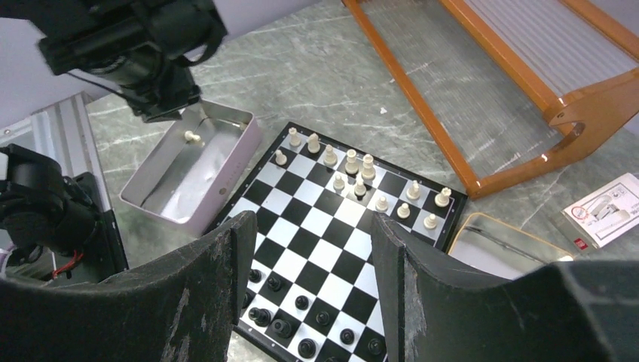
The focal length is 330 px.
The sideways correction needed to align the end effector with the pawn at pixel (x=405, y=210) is 0.106 m right.
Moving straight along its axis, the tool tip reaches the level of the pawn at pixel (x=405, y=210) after 0.156 m.
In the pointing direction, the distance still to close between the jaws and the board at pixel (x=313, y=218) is 0.155 m.
